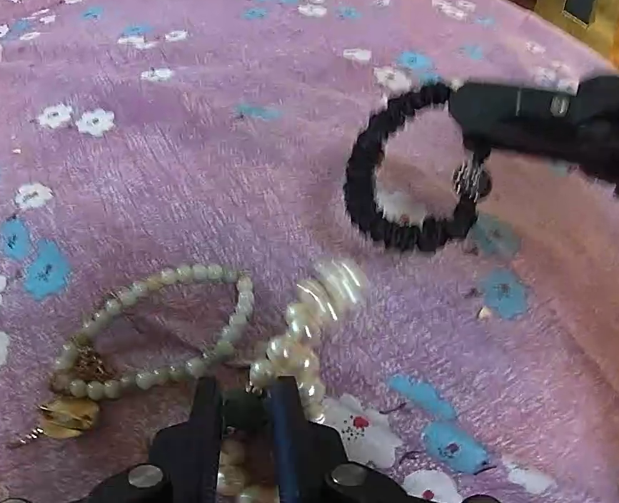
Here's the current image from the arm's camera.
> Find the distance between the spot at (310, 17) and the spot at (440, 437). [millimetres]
320 mm.
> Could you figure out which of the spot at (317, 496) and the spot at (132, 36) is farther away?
The spot at (132, 36).
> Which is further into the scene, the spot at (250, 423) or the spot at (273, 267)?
The spot at (273, 267).
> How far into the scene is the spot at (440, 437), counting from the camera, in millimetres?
124 mm.
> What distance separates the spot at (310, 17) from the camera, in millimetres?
324 mm.
